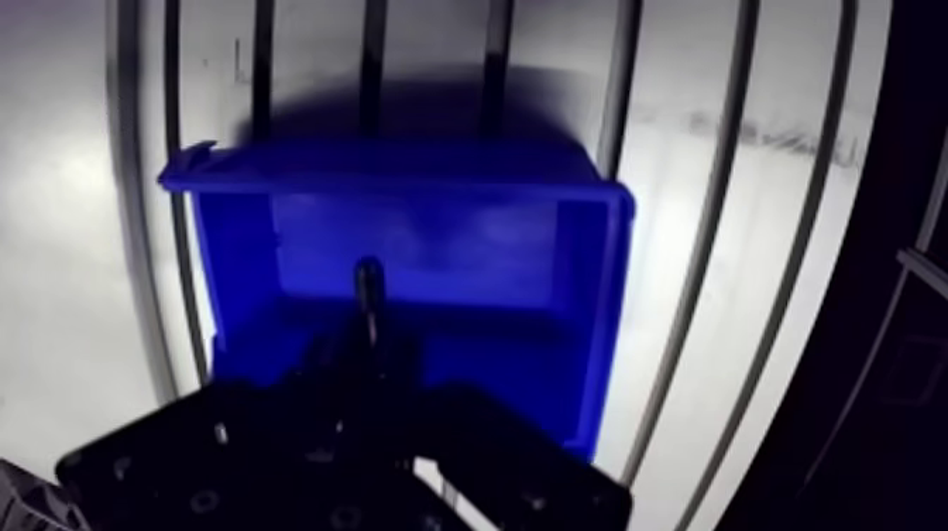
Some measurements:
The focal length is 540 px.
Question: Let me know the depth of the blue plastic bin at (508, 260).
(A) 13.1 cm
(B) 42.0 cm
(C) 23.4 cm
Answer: C

